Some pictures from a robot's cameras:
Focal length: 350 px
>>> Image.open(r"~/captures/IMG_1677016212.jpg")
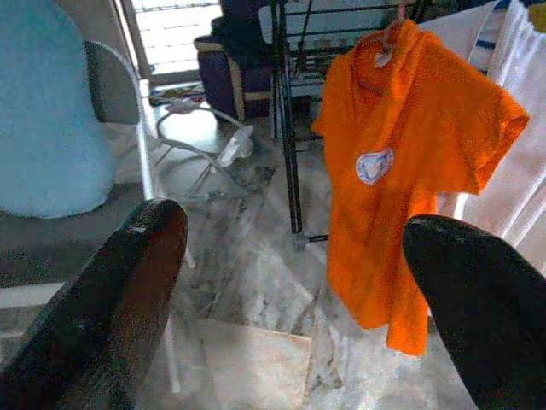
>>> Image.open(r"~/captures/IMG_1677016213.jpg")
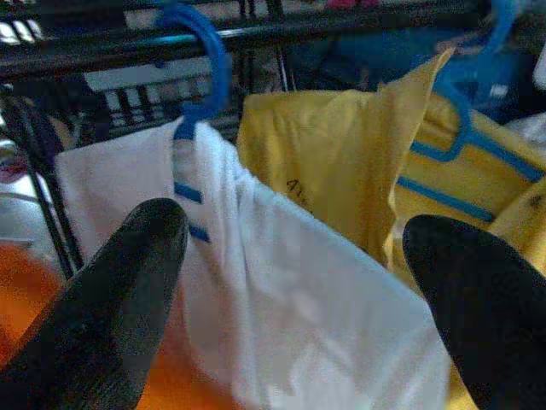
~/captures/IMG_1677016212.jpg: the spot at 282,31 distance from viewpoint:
98.7cm
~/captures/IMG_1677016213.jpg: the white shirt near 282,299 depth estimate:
25.7cm
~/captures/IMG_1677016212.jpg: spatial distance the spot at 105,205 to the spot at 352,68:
59.0cm
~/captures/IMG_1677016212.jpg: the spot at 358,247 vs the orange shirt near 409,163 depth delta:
20.1cm
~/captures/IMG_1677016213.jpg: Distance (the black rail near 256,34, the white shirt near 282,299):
17.7cm
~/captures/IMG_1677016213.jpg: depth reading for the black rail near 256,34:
18.6cm
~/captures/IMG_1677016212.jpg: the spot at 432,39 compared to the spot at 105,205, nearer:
the spot at 432,39
